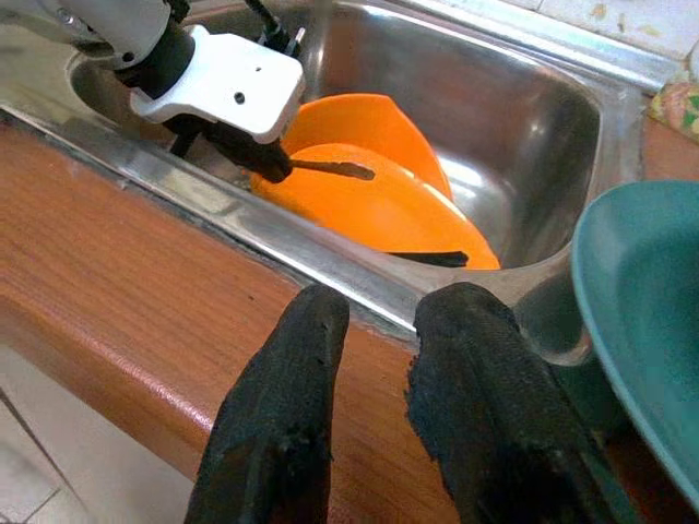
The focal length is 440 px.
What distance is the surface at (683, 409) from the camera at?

14.5 centimeters

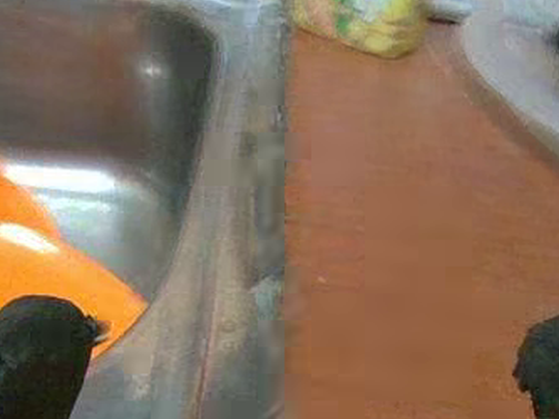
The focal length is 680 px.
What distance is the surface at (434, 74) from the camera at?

39.2 centimeters

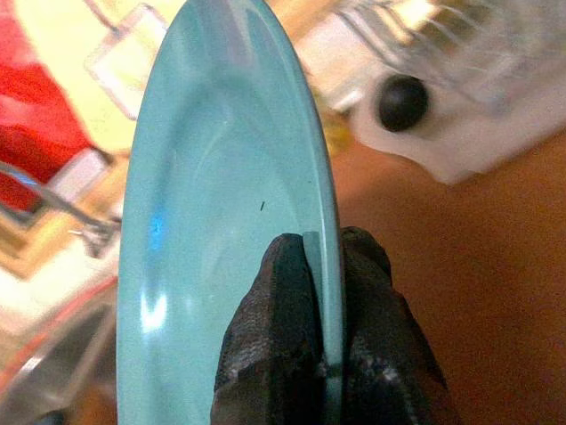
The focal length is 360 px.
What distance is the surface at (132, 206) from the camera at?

23.1 centimeters

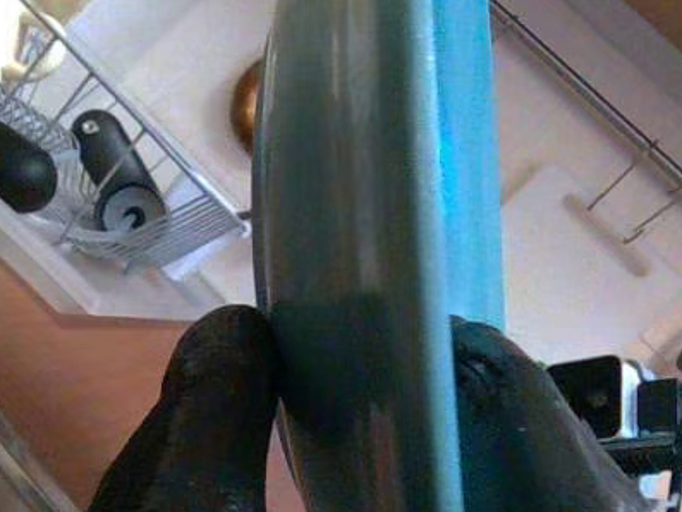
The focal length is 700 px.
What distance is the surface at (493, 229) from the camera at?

20.3 centimeters

